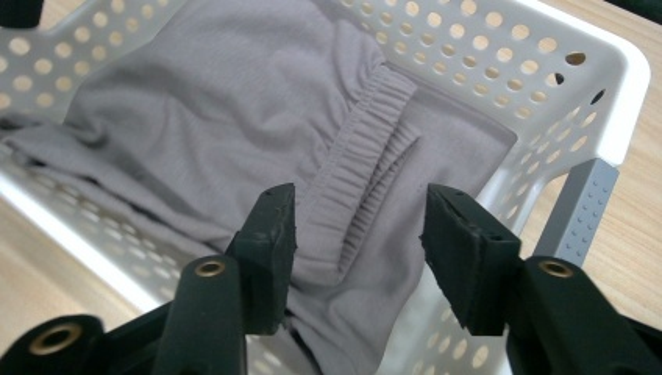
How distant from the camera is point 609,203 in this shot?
0.711 feet

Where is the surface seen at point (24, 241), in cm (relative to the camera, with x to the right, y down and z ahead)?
(-18.4, 3.3, 20.3)

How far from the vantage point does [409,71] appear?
23.7 centimetres

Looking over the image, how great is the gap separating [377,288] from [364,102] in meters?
0.107

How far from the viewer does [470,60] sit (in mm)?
208

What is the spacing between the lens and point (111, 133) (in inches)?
8.06

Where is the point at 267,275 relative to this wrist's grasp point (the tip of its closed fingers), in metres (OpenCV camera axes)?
(-0.022, 0.012, -0.039)

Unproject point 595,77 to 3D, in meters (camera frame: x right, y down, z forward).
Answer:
(0.134, -0.056, 0.170)

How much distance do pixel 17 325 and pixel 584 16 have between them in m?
0.444

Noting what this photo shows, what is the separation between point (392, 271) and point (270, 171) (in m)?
0.088

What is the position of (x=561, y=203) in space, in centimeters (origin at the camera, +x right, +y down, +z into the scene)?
(9.5, 0.7, 13.9)

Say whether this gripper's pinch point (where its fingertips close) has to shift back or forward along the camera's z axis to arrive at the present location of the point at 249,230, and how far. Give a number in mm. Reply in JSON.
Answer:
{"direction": "back", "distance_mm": 38}

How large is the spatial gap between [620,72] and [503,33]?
0.058 metres

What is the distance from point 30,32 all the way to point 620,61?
12.06 inches

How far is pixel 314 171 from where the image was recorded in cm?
19.2

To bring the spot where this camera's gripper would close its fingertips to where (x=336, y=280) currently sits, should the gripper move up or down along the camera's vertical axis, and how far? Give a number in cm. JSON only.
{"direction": "down", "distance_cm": 3.8}

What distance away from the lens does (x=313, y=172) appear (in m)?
0.192

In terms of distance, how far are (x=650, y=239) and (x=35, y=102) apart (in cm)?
39.0

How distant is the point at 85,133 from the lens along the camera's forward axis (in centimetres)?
20.4

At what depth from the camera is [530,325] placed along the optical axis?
0.064 meters

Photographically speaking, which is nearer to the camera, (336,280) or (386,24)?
(336,280)

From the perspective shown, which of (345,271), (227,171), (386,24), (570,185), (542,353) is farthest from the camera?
(386,24)

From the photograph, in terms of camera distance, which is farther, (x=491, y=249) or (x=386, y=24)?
(x=386, y=24)

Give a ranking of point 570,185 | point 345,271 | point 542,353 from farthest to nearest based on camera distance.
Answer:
point 345,271 > point 570,185 > point 542,353

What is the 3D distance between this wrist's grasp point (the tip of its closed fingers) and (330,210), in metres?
0.063

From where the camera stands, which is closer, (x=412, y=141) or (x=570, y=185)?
(x=570, y=185)

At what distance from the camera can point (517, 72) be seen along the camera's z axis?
0.196m
